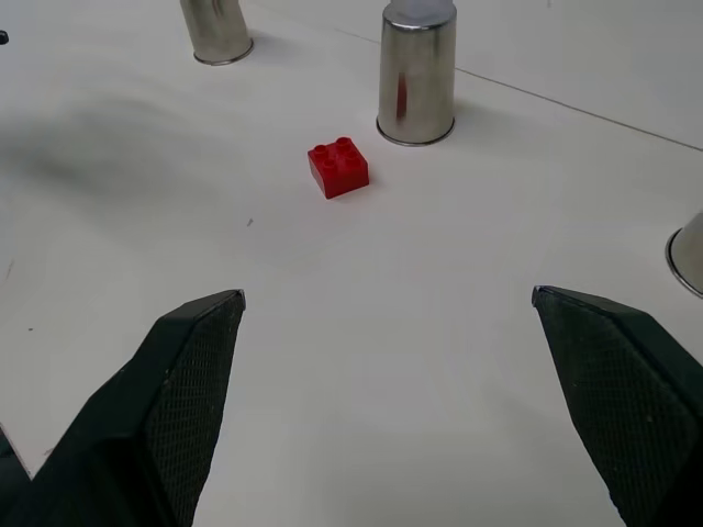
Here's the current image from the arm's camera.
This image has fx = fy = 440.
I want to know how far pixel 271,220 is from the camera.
28.0 centimetres
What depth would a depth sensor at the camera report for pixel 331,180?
27.8 centimetres
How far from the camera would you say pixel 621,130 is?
30.9 centimetres
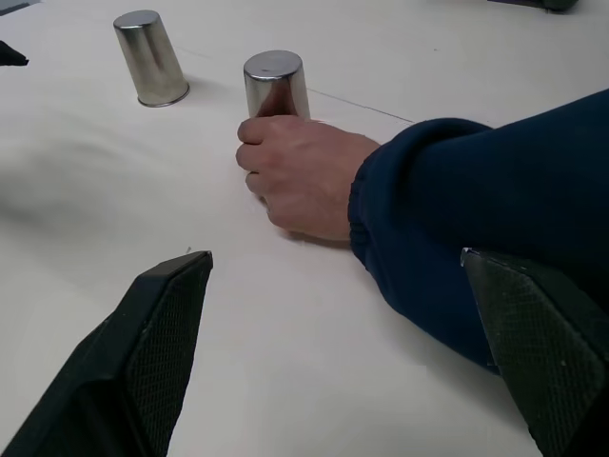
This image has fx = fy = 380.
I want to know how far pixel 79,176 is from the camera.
34.1 centimetres
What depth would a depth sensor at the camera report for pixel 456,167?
14.4 centimetres
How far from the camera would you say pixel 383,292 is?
18.9 centimetres
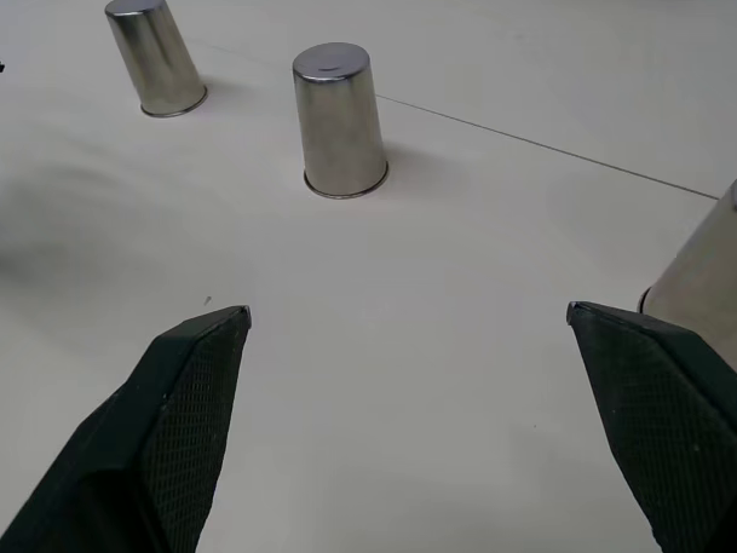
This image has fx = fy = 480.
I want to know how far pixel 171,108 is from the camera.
40.2 centimetres
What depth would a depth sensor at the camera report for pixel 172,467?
6.3 centimetres
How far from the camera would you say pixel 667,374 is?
7.1 centimetres
